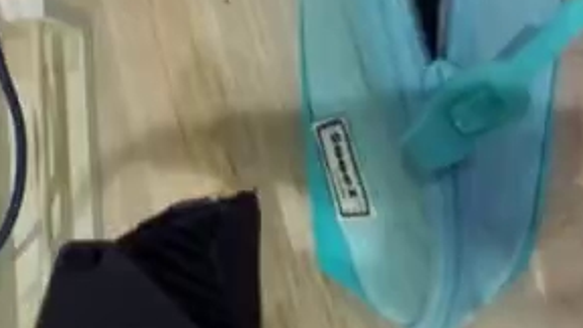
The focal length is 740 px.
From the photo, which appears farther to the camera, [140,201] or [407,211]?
[140,201]

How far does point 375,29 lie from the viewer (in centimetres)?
19.1

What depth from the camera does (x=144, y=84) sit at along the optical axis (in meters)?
0.296

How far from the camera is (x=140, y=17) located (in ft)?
0.973

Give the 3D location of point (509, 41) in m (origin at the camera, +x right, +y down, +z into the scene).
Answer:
(0.055, -0.031, 0.190)

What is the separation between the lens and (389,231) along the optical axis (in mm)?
223

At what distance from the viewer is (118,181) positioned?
29.8cm

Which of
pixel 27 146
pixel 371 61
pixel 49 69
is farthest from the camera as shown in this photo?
pixel 49 69

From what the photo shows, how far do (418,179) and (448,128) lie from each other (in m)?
0.020

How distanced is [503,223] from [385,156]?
44mm

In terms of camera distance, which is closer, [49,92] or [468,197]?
[468,197]

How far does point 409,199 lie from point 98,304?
0.345 feet

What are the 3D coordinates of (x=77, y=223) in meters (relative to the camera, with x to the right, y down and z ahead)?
(-0.086, 0.024, 0.293)

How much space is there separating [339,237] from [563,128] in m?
0.093

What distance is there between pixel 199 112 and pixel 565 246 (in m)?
0.147

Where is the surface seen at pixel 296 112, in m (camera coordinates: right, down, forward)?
(0.002, -0.020, 0.287)

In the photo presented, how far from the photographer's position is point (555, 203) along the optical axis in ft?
0.896

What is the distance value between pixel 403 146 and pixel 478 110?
2.4 centimetres

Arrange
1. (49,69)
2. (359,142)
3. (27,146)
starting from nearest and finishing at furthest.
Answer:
(359,142)
(27,146)
(49,69)

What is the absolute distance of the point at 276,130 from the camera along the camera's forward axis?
0.946 ft

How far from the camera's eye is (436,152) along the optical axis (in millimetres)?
185

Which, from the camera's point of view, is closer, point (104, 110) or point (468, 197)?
point (468, 197)

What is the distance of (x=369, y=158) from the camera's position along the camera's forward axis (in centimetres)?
21.8
